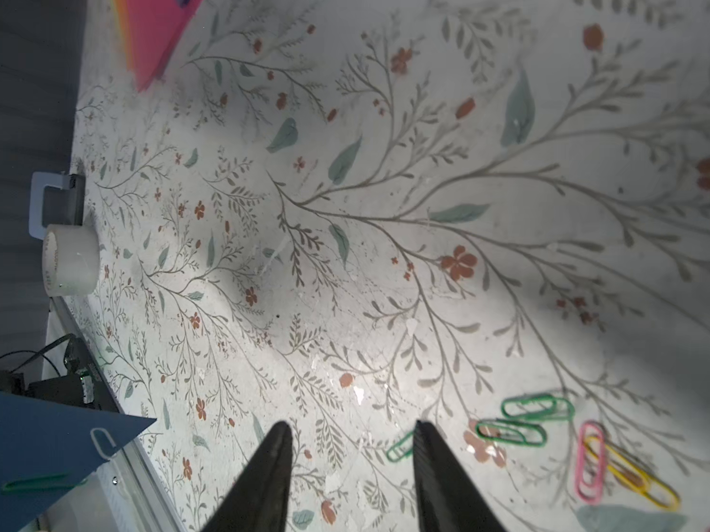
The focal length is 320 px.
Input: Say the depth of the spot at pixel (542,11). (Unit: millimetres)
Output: about 130 mm
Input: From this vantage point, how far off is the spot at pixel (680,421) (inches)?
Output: about 4.3 in
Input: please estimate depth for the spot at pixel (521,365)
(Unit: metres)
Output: about 0.137 m
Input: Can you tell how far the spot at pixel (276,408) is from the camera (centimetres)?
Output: about 23.2 cm
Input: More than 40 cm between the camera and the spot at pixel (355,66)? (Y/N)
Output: N
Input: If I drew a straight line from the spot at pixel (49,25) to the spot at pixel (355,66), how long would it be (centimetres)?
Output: about 66.2 cm
